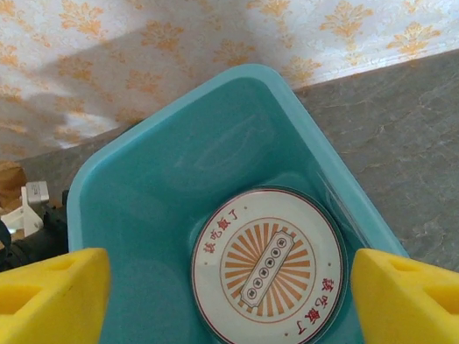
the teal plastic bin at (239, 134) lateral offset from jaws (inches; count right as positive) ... +0.4
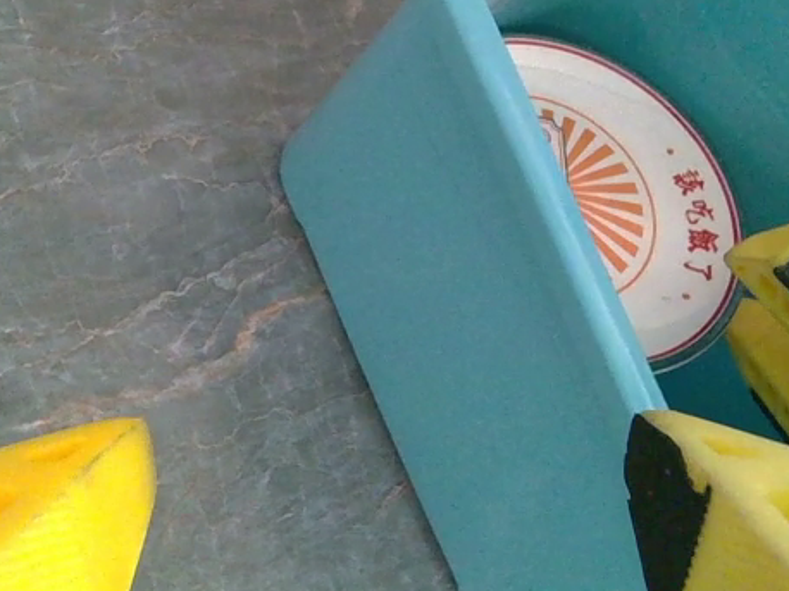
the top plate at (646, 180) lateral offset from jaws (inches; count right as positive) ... +5.0
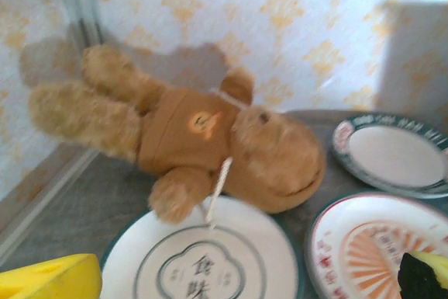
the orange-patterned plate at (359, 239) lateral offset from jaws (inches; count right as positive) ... +4.6
